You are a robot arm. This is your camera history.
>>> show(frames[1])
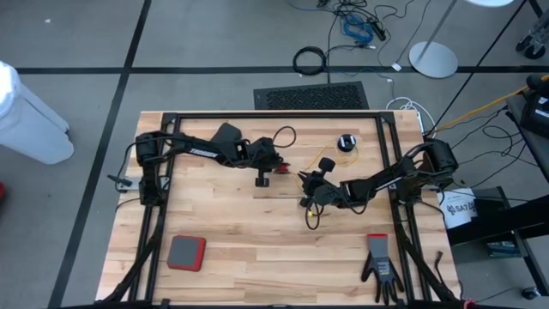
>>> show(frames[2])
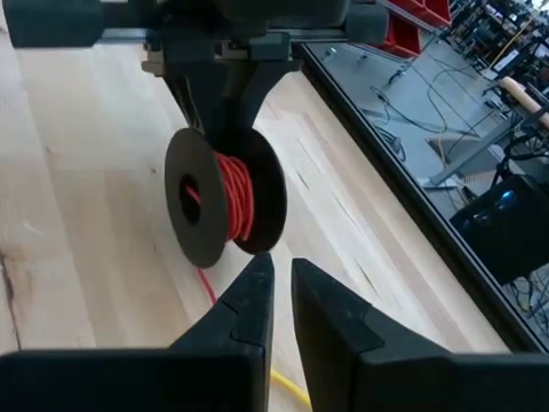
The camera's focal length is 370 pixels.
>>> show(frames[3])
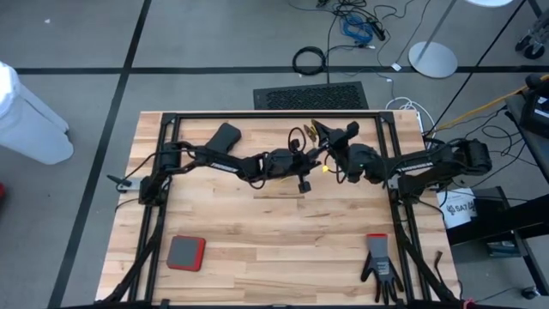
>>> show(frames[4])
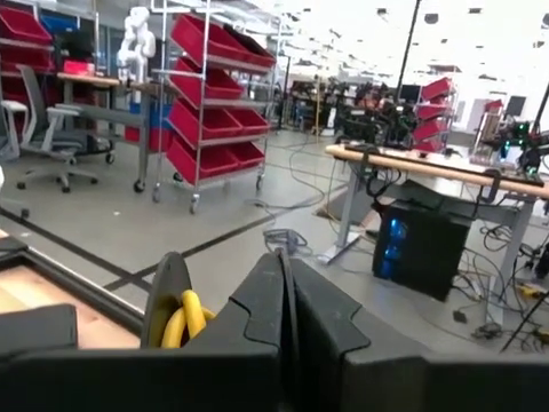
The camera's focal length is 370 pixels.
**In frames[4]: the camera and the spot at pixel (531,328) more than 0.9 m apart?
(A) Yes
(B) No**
(A)

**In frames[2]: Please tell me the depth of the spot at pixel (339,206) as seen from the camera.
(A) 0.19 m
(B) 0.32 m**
(B)

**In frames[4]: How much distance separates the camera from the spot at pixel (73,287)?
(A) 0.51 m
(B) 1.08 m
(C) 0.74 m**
(A)

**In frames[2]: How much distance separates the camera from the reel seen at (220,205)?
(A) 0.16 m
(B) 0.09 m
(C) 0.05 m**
(A)

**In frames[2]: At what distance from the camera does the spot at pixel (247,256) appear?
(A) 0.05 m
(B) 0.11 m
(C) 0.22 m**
(C)

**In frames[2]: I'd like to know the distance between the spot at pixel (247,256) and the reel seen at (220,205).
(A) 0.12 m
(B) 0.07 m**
(B)

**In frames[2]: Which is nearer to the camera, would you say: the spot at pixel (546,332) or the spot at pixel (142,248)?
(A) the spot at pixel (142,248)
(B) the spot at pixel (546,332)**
(A)

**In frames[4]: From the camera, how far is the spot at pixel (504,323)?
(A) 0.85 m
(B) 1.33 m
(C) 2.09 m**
(C)

